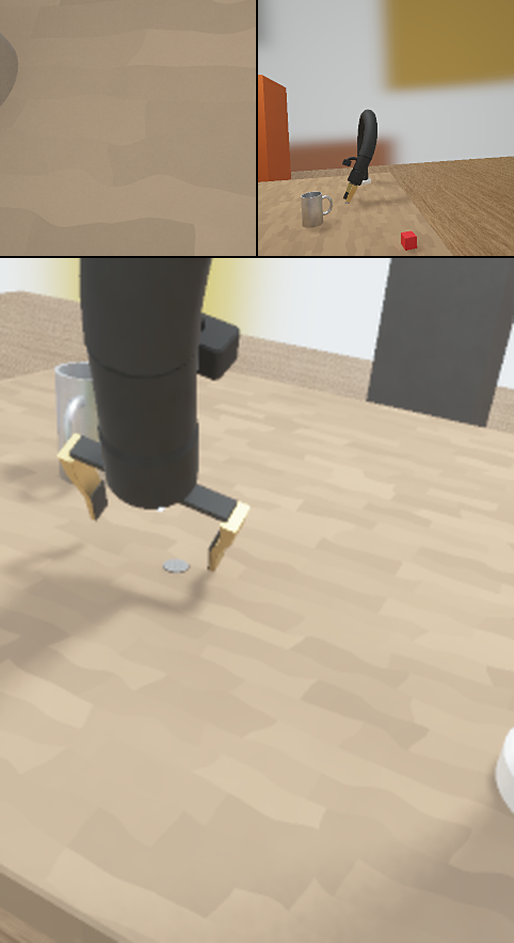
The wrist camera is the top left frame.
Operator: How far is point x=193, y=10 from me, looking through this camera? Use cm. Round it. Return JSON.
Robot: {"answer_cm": 22}
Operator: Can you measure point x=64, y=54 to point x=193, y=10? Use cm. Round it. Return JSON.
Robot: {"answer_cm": 8}
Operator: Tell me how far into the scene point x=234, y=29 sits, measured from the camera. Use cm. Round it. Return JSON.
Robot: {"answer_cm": 20}
